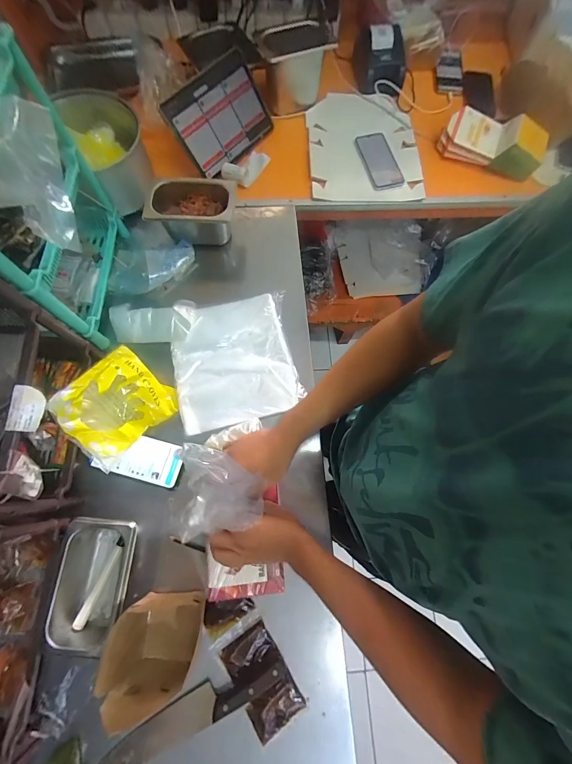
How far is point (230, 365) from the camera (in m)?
0.585
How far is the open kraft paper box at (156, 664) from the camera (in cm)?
43.9
